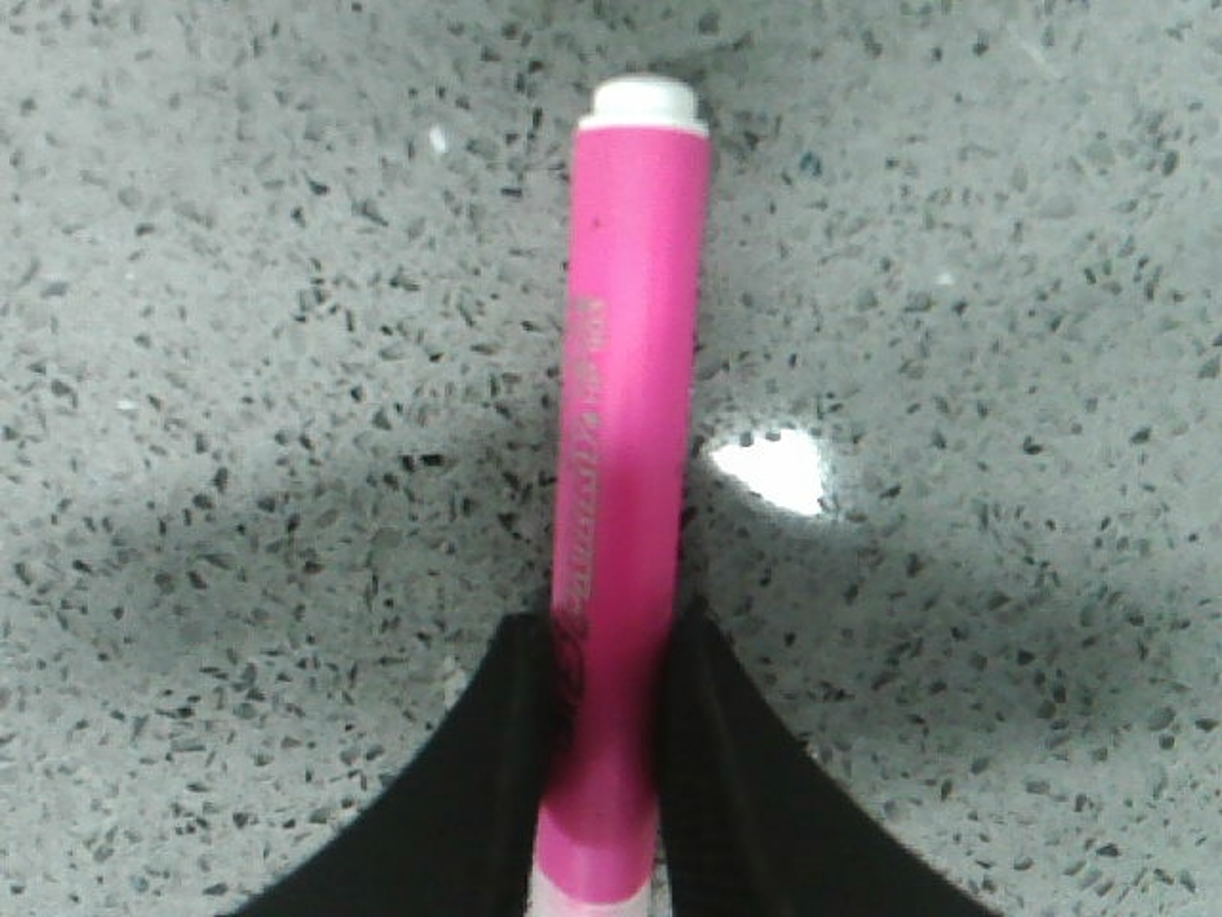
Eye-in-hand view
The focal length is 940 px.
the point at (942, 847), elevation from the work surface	0 cm
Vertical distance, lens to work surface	11 cm
